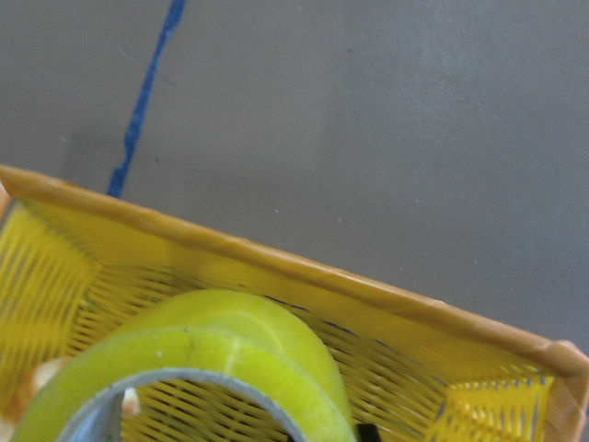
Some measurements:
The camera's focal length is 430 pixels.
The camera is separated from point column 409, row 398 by 0.232 m.
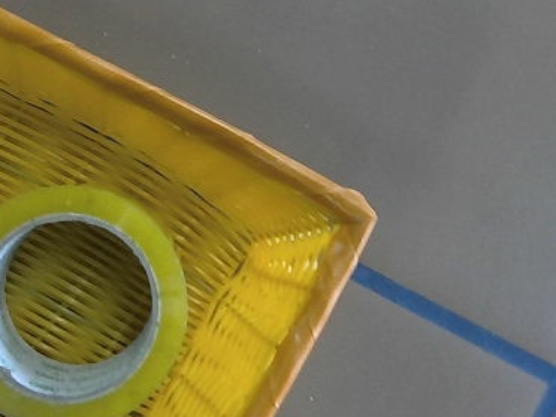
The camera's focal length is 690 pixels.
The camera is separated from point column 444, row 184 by 0.378 m.
